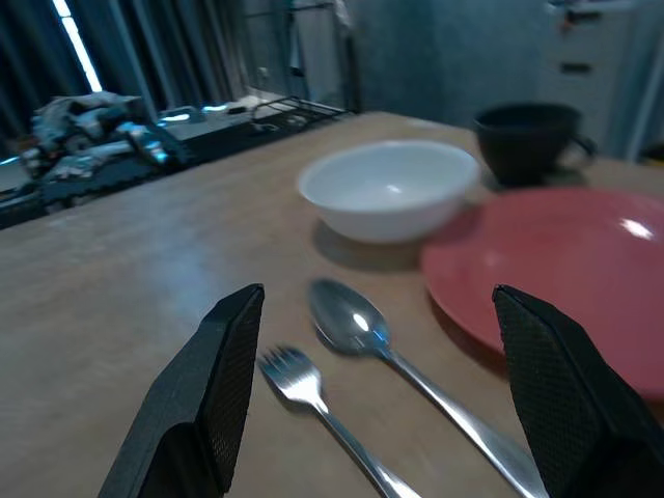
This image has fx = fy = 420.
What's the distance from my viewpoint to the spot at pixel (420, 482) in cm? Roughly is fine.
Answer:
17 cm
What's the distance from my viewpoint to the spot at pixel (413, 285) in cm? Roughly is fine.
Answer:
29 cm
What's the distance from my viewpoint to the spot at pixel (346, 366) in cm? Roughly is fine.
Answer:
23 cm
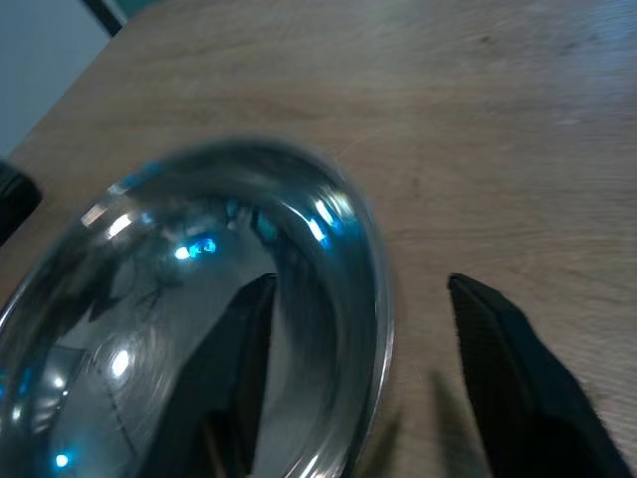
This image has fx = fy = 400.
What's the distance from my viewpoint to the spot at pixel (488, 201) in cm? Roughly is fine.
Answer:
16 cm
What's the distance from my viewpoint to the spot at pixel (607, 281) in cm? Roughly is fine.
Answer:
13 cm
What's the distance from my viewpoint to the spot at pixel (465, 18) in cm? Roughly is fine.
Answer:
23 cm
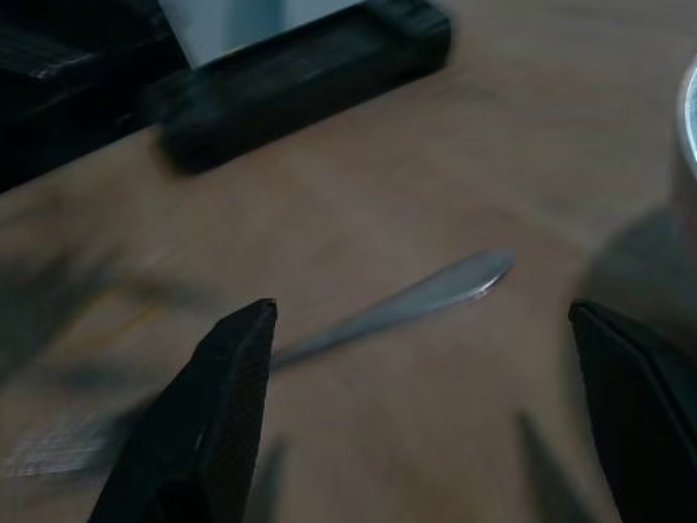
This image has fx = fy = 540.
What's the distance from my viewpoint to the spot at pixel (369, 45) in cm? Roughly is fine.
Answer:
33 cm
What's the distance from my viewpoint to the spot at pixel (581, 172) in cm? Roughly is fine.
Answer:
22 cm
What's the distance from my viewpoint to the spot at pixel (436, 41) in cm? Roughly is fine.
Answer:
32 cm
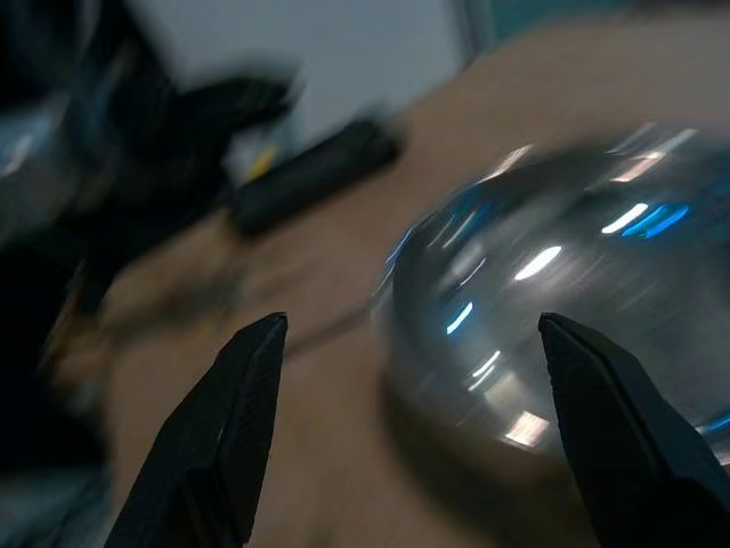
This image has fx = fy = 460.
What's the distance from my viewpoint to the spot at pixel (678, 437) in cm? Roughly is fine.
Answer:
7 cm
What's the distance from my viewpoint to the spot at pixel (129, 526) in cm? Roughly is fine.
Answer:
6 cm
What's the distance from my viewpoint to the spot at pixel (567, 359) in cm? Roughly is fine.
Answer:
9 cm
